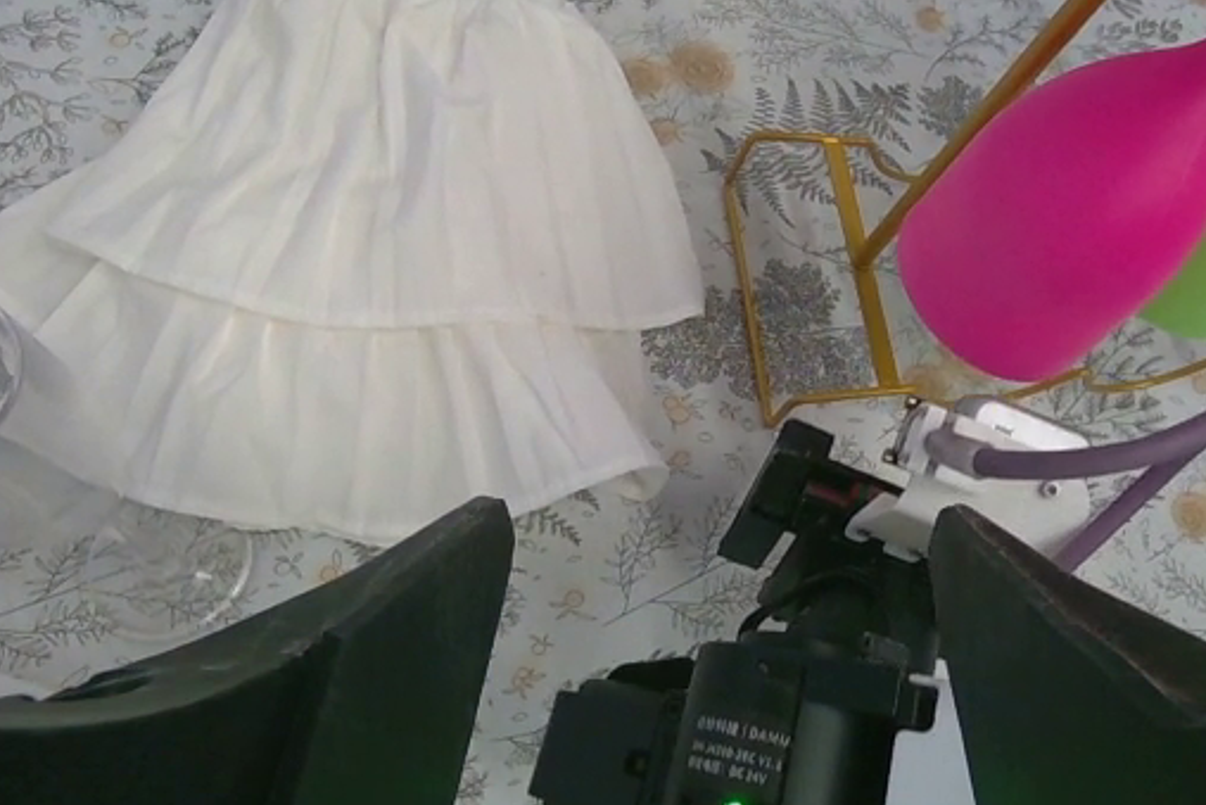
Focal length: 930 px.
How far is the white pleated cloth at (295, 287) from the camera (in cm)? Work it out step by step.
True size ≈ 28.9 cm
Edge pixels: (89, 389), (641, 119)
Size in the image = √((641 − 89)² + (389 − 119)²) = 614 px
Depth = focal length × true size ÷ size in the image = 930 × 28.9 ÷ 614 = 43.8 cm
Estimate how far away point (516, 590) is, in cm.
42.9
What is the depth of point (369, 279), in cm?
41.8
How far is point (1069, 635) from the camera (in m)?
0.09
